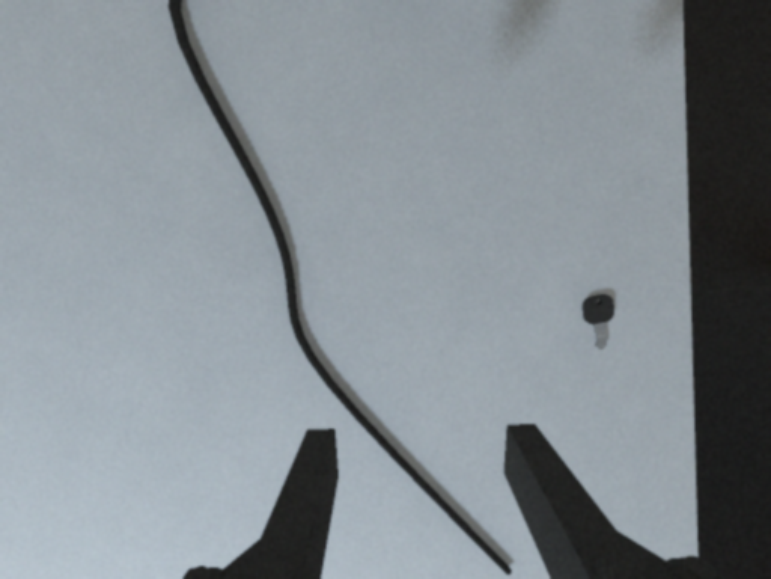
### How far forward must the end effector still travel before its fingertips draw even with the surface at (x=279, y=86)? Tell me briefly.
Roughly 12 cm ahead of the tips.

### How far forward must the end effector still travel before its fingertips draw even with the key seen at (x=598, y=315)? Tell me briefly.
Roughly 12 cm ahead of the tips.

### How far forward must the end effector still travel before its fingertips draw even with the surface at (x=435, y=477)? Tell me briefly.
Roughly 12 cm ahead of the tips.

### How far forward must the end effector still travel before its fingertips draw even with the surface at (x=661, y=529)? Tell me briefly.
Roughly 12 cm ahead of the tips.

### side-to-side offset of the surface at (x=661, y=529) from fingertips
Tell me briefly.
21 cm right, more or less.

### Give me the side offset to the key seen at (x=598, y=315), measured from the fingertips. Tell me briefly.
Just about 13 cm right.

